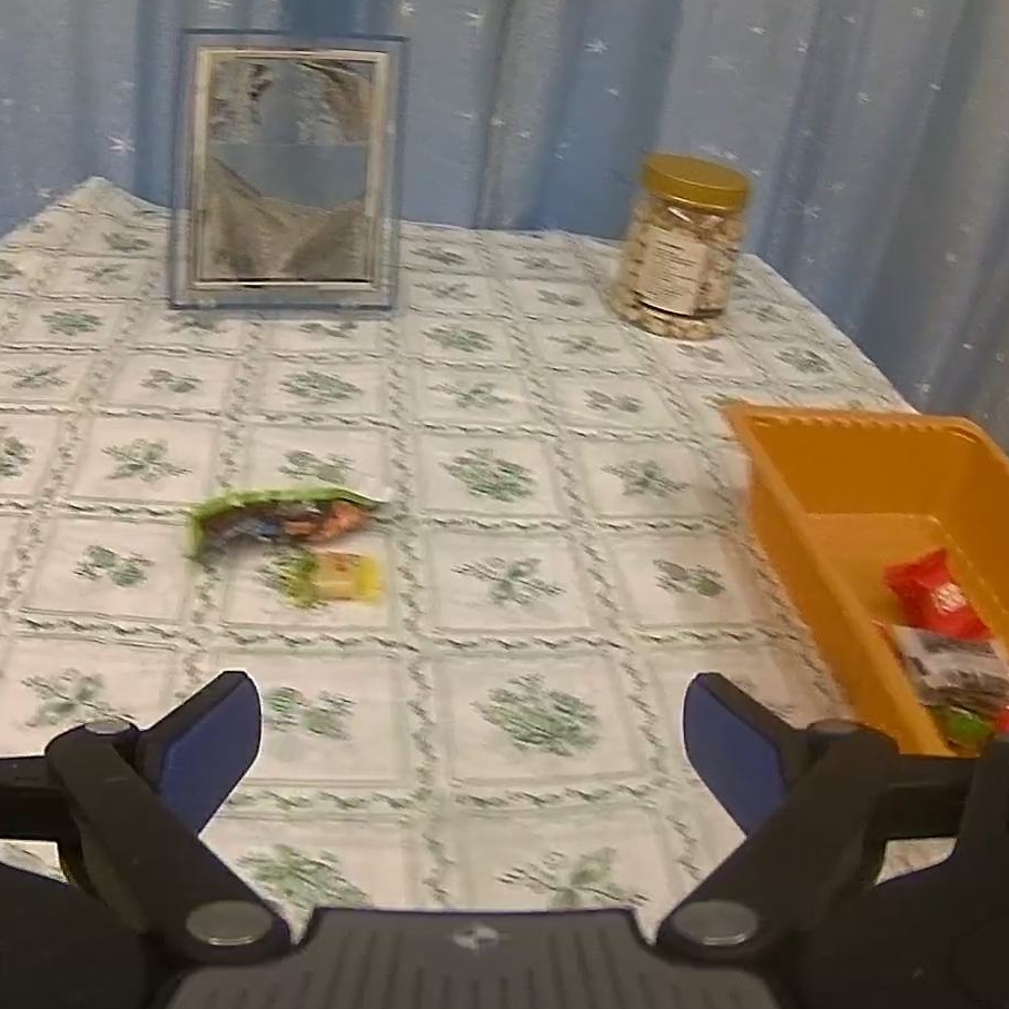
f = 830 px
From the point of view of a person staring straight into this camera, is the gold-lidded jar toward their left or right? Left.
Which side edge, left or right, could the gold-lidded jar reach with the shorter sideways trip? Right.
